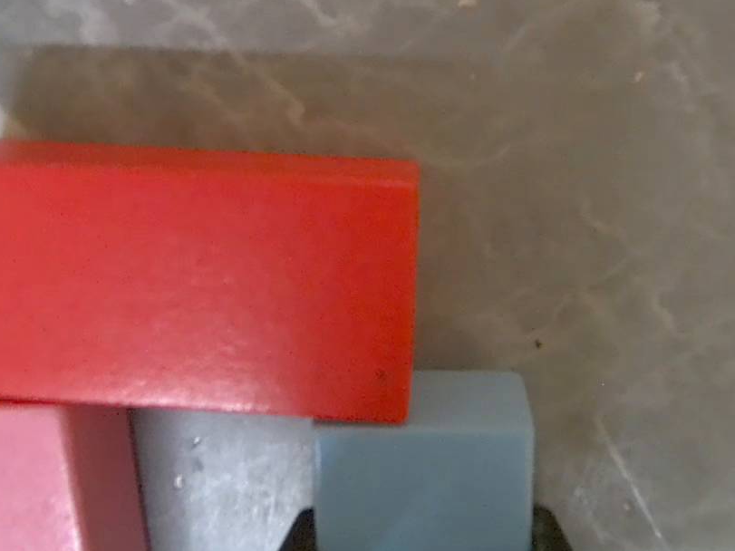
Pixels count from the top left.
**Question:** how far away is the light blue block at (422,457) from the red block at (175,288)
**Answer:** ~3.6 cm.

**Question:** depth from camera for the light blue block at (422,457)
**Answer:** ~7.9 cm.

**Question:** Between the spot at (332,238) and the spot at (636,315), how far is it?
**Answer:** ~4.5 cm.

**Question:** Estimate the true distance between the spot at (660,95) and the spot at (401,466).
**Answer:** ~5.5 cm.

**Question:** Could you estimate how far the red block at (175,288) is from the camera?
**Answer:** ~7.6 cm.

